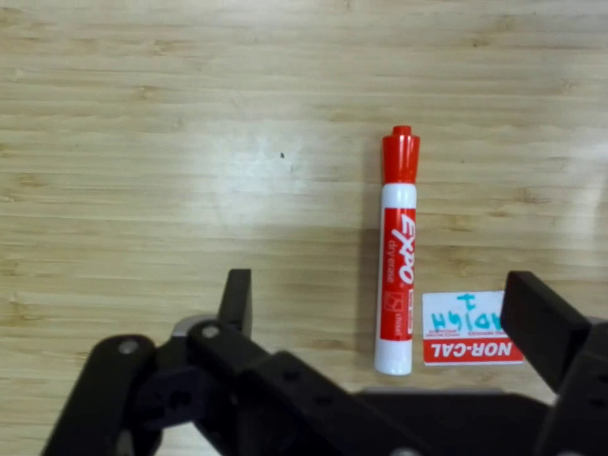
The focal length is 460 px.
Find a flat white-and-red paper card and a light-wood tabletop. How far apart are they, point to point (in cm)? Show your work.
Flat white-and-red paper card: at (468, 330), depth ≈ 23.9 cm
Light-wood tabletop: at (77, 222), depth ≈ 24.4 cm
Difference across the image ≈ 21.1 cm
Depth difference = 24.4 − 23.9 = 0.5 cm
Straight-line distance = √(difference across the image² + depth difference²) = √(21.1² + 0.5²) = 21.1 cm
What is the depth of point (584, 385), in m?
0.089
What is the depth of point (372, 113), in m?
0.236
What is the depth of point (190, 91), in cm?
23.9
